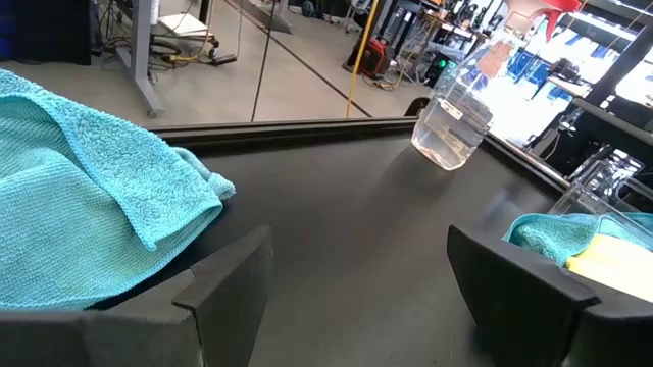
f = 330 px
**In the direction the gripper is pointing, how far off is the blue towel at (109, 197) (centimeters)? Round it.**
9cm

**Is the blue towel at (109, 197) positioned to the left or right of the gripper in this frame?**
Left

